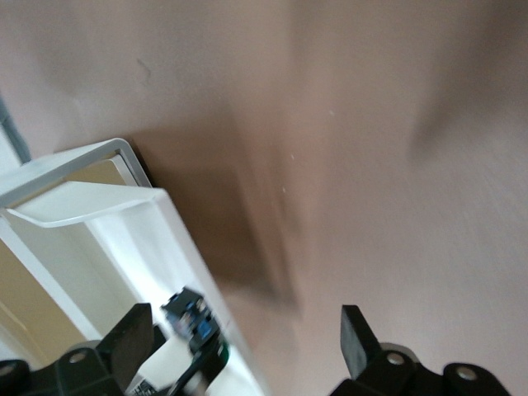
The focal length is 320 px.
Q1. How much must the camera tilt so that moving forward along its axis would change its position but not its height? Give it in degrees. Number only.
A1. 39

